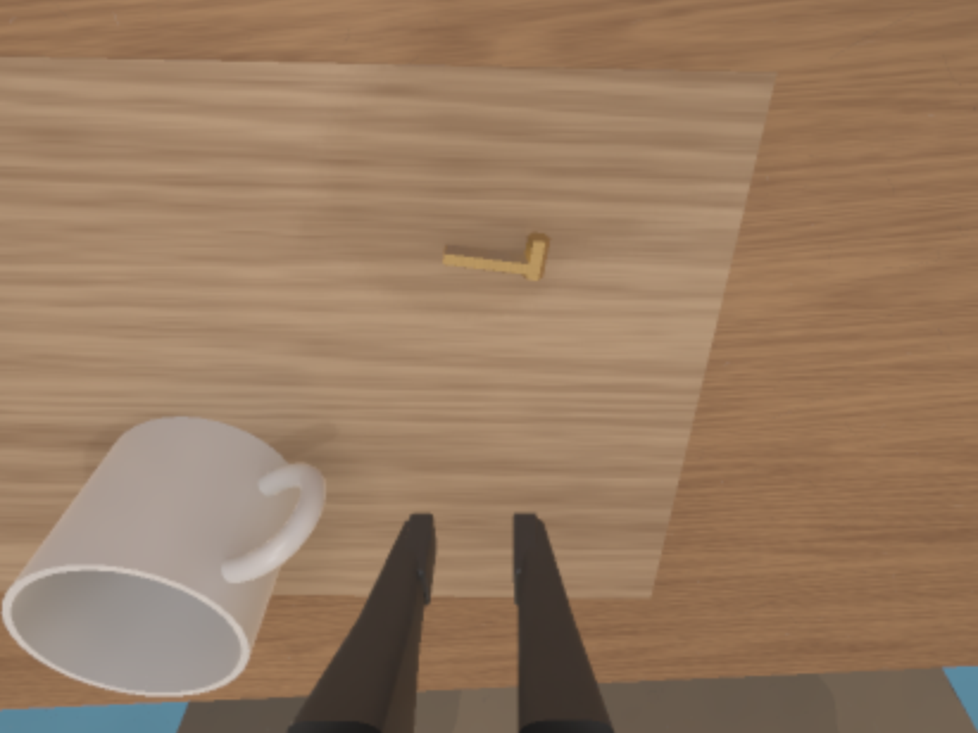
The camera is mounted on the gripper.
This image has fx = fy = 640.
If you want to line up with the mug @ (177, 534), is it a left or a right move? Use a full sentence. In the photo, the mug @ (177, 534) is found to the left of the gripper.
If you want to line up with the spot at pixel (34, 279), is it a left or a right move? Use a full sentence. In the photo, the spot at pixel (34, 279) is found to the left of the gripper.
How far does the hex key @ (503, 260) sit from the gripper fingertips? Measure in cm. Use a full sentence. The distance from the fingertips to the hex key @ (503, 260) is 11.7 cm.
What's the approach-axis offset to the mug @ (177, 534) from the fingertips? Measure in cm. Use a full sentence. Moving straight along its axis, the tool tip reaches the level of the mug @ (177, 534) after 6.6 cm.
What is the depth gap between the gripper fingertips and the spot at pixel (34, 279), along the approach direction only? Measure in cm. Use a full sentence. The forward offset of the spot at pixel (34, 279) from the gripper's fingertips along the gripper's axis is 12.3 cm.
